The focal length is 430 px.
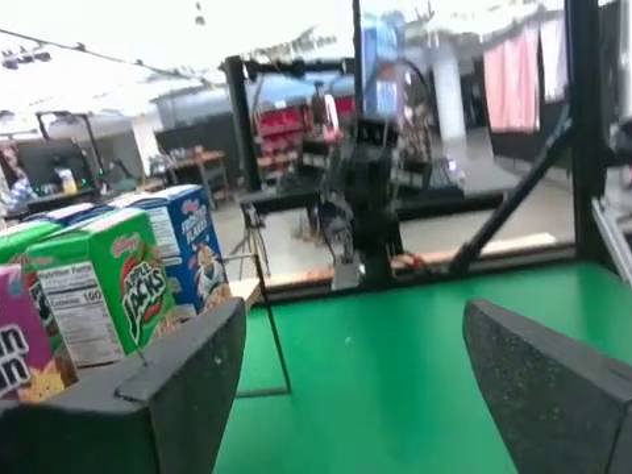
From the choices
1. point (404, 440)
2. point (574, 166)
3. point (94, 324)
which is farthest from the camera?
point (574, 166)

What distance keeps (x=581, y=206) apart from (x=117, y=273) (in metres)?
0.719

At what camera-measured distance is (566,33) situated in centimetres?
64.0

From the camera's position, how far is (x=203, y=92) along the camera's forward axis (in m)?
5.066

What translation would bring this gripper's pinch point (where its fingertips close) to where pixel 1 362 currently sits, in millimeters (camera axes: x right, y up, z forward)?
(-142, -33, 68)

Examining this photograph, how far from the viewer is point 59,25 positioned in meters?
3.919

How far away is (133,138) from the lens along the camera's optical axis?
505.5 centimetres

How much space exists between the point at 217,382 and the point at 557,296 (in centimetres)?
65.5

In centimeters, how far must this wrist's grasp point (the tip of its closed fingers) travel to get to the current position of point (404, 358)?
46.4

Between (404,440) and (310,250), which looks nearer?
(404,440)

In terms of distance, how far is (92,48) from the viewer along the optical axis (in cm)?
437.3

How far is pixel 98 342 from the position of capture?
25.5cm

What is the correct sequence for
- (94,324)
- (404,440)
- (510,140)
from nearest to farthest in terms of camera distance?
1. (94,324)
2. (404,440)
3. (510,140)

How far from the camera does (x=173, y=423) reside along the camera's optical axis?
0.066m

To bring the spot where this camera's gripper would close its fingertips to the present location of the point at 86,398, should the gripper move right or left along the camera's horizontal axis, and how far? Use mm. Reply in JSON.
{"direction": "left", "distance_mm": 43}

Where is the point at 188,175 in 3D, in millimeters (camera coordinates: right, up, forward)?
(-1594, 766, 5355)

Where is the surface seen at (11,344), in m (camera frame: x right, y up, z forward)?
(-0.133, -0.047, 0.183)

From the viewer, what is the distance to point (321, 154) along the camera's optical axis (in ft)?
2.002

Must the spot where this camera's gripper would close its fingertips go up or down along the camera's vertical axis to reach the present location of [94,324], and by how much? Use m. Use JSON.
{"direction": "down", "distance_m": 0.032}

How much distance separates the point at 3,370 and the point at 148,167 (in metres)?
5.426

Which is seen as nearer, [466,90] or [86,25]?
[86,25]

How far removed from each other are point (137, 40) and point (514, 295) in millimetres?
5036

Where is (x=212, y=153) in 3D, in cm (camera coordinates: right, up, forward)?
(-129.0, 104.1, 532.9)

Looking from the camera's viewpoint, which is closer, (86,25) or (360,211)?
(360,211)

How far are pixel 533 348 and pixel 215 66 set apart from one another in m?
5.334

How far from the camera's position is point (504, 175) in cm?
127.3

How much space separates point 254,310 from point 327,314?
149 mm
